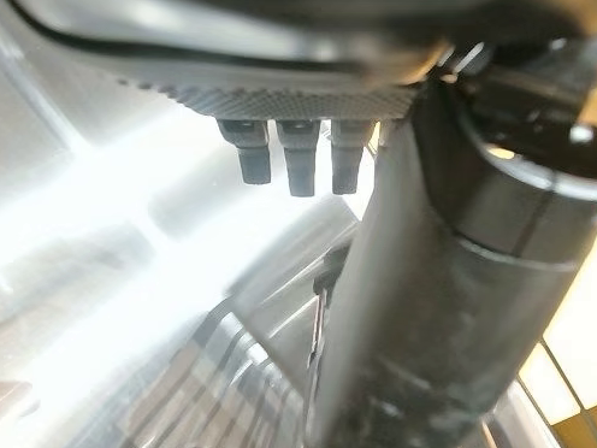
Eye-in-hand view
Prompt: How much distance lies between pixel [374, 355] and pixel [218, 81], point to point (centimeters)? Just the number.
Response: 5.7

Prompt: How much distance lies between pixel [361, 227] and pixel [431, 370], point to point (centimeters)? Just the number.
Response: 2.9

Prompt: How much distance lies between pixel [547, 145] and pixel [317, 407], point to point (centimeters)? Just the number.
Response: 7.4

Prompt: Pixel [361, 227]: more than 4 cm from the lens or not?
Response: Yes.

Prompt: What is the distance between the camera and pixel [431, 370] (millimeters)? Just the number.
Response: 63

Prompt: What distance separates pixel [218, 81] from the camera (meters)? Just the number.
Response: 0.065

